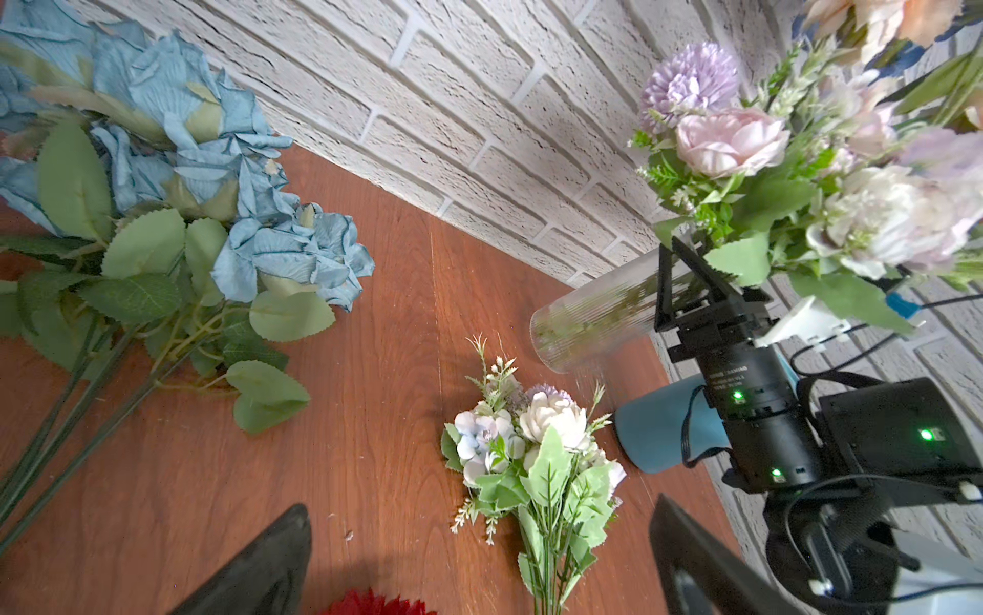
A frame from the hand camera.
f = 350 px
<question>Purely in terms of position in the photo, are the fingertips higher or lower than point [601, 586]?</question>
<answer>Higher</answer>
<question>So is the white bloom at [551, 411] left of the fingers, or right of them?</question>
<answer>Right</answer>
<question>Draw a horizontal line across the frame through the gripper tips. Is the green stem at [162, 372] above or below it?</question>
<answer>Above</answer>
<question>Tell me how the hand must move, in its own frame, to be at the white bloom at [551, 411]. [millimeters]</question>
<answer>56 mm right / 93 mm down / 151 mm forward</answer>
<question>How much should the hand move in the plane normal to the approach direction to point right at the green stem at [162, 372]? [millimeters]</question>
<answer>179 mm left / 24 mm down</answer>
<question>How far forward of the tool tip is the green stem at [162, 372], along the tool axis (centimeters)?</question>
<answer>10.3 cm</answer>
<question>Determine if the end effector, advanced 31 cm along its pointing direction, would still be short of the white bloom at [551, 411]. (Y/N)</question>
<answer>N</answer>
